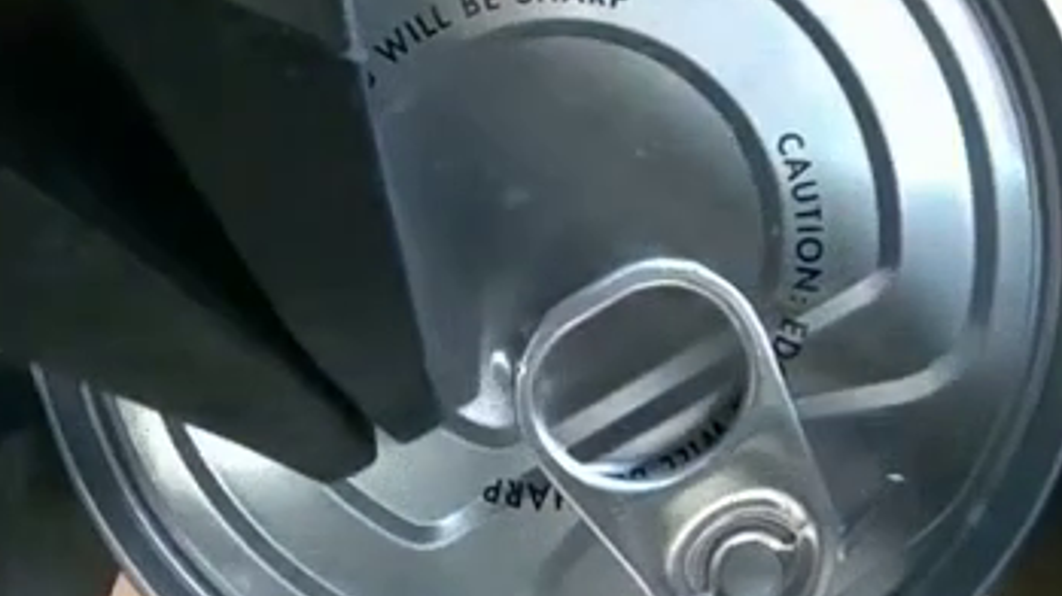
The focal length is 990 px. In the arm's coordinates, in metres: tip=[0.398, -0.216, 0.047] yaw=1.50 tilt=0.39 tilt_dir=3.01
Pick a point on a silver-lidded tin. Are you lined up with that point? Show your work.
Silver-lidded tin: pixel (719, 62)
Going straight down, the gripper lands at: (557, 343)
Offset right in the image ≈ 0.011 m
Offset up in the image ≈ 0.027 m
Image right, in the arm's axes = (cos(yaw), sin(yaw)) = (cos(1.50), sin(1.50)) = (0.071, 0.997)
Image up, in the arm's axes = (-sin(yaw), cos(yaw)) = (-0.997, 0.071)
Move = offset right * image right + offset up * image up = 0.011 * (0.071, 0.997) + 0.027 * (-0.997, 0.071) = (-0.026, 0.013) m
Goal = tip + move = (0.398, -0.216) + (-0.026, 0.013) = (0.372, -0.203) m
Distance to move = sqrt((-0.026)^2 + 0.013^2) = 0.029 m
Lined up (within 0.02 m)? 0.029 >= 0.02, so no
